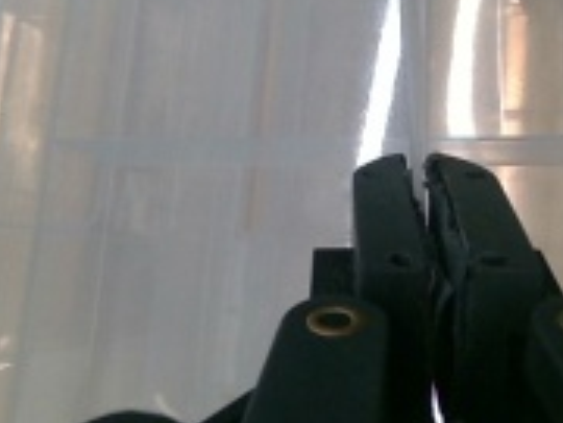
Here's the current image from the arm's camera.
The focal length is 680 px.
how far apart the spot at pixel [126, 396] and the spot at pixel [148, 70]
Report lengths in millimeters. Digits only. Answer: 175
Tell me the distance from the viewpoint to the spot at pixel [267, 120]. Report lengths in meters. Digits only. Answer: 0.345
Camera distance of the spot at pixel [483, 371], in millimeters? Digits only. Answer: 79
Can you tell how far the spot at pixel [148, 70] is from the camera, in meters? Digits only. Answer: 0.384
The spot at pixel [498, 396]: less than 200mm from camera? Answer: Yes.
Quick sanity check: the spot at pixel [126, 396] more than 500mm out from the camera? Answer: No.
